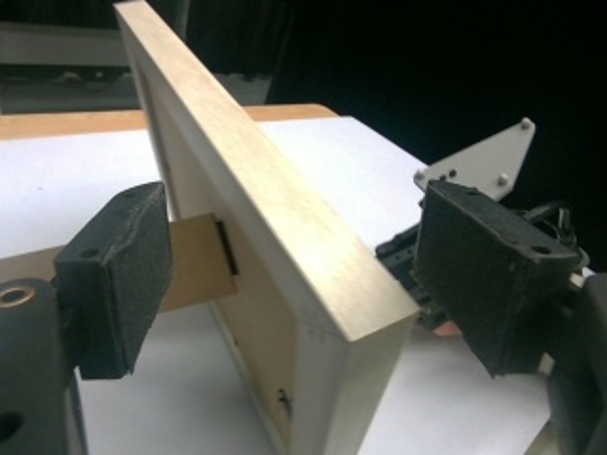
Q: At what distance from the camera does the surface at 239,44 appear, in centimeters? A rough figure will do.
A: 235 centimeters
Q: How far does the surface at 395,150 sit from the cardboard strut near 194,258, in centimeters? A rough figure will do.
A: 62 centimeters
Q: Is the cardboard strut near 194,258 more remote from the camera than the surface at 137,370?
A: no
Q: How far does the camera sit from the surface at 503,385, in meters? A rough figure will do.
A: 0.36 meters
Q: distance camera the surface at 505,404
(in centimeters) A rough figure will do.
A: 35 centimeters
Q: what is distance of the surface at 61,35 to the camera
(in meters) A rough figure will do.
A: 1.55 meters
